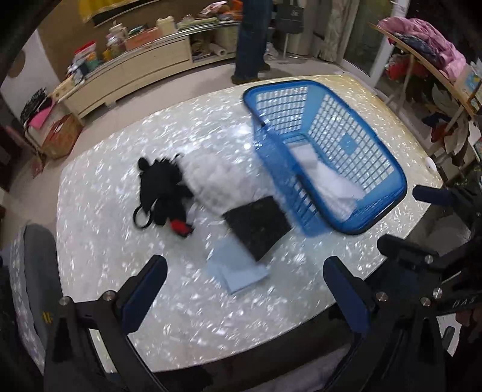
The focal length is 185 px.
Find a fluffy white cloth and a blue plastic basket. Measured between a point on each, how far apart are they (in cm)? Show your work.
Fluffy white cloth: at (217, 181), depth: about 32.2 cm
Blue plastic basket: at (388, 168), depth: about 23.3 cm
Offset in the image plane: about 28.7 cm
Depth offset = 32.2 - 23.3 = 8.9 cm
Straight-line distance = sqrt(offset in the image plane^2 + depth offset^2) = sqrt(28.7^2 + 8.9^2) = 30.0 cm
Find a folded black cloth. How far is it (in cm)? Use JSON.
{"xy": [258, 226], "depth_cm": 29.8}
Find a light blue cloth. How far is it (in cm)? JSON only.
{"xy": [237, 268], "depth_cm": 28.7}
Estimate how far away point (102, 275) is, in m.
0.269
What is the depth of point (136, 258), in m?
0.289
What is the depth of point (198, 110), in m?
0.439
